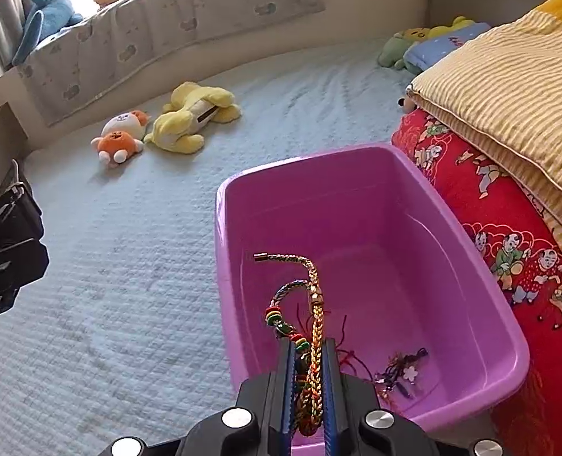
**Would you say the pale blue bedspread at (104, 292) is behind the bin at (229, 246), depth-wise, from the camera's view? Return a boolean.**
true

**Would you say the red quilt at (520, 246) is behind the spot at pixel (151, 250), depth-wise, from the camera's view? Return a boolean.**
false

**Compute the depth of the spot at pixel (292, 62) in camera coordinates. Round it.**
approx. 1.17 m

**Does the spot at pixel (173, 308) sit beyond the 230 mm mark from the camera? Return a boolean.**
true

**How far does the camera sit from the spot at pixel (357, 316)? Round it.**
approx. 0.49 m

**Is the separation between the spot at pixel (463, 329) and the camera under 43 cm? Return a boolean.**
true

